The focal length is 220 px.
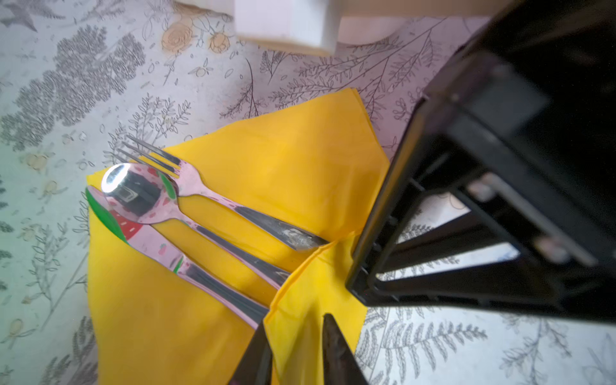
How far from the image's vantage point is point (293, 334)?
3.46 inches

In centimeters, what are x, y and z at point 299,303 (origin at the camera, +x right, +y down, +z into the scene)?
(0.0, 4.2, 9.4)

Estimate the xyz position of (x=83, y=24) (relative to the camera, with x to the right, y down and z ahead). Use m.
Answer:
(-0.197, -0.153, 0.197)

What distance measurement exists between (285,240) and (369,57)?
142mm

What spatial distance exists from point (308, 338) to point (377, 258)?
4.5 cm

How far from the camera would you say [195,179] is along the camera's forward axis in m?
0.15

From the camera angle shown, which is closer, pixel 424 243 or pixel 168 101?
pixel 424 243

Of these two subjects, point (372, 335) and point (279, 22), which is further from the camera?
point (372, 335)

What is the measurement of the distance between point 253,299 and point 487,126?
0.13 meters

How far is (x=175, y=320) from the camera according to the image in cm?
13.0

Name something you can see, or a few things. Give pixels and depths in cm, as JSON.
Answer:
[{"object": "paper napkin", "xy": [300, 159], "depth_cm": 14.7}, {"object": "flowered tabletop", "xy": [99, 83], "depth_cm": 17.9}]

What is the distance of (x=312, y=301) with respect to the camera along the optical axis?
3.96 inches

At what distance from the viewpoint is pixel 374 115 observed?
15.2cm

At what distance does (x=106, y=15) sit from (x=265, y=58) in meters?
0.16

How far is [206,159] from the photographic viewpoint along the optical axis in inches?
5.97

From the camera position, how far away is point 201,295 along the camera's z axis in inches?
5.18

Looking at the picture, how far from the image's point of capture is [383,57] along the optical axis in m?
0.16

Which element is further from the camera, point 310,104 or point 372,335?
point 310,104
